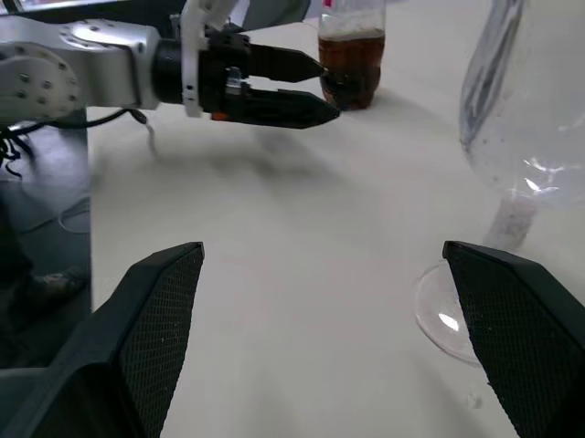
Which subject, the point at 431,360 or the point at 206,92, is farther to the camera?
the point at 206,92

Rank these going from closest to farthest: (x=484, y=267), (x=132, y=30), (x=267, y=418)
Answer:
(x=484, y=267) → (x=267, y=418) → (x=132, y=30)

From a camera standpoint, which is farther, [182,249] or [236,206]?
[236,206]

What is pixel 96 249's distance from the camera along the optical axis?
0.883 ft

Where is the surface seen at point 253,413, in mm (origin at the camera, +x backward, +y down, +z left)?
(-172, 94, 17)

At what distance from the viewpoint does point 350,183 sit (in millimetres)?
302

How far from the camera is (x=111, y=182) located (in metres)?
0.328

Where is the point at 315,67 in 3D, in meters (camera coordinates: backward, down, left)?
(-0.329, -0.138, -0.023)

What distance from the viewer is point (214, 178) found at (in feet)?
1.058

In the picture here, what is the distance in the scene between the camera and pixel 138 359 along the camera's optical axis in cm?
6.1

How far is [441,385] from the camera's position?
0.178 meters

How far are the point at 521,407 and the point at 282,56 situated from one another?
1.024ft

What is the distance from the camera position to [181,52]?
0.268 m

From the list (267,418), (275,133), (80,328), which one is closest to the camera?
(80,328)

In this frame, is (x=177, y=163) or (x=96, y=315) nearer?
(x=96, y=315)

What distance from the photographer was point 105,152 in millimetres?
363

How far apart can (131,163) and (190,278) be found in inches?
11.58

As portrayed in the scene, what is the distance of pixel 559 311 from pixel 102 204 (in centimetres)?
32.1

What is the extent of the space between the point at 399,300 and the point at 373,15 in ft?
0.896

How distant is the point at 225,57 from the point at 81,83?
0.107 m

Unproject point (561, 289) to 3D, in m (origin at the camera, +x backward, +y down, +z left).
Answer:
(-0.069, 0.014, -0.052)

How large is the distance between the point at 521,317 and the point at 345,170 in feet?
0.832

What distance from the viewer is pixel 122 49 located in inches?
10.10
